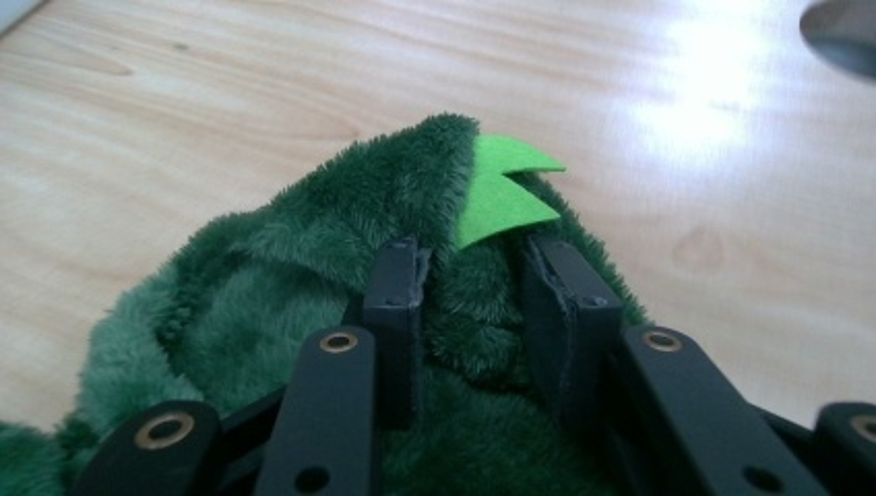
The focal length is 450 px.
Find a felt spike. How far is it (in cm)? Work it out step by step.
Pixel: (505, 191)
Opposite edges: (469, 190), (553, 209)
Span in the image = √((553 - 469)² + (209 - 190)²) = 86 px
Real span ≈ 1.9 cm
Distance = focal length · real span / span in the image = 450 · 1.9 / 86 = 9.9 cm
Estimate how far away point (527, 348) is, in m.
0.089
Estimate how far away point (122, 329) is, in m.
0.092
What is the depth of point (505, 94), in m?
0.150
